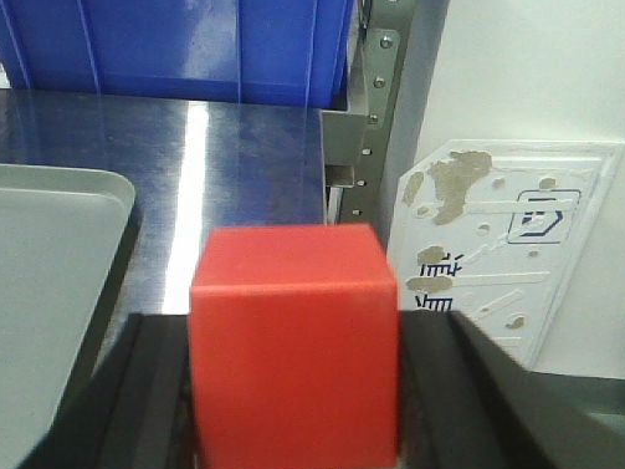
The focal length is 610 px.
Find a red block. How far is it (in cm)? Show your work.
Location: (295, 320)
Edge pixels: (190, 351), (397, 345)
Size in the image = √((397 - 190)² + (351 - 345)²) = 207 px
True size ≈ 3.3 cm
Distance = focal length · true size / size in the image = 610 · 3.3 / 207 = 9.7 cm
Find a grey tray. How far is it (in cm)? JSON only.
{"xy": [8, 248], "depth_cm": 39.5}
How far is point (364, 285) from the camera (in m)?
0.096
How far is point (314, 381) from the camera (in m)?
0.098
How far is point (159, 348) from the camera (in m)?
0.102
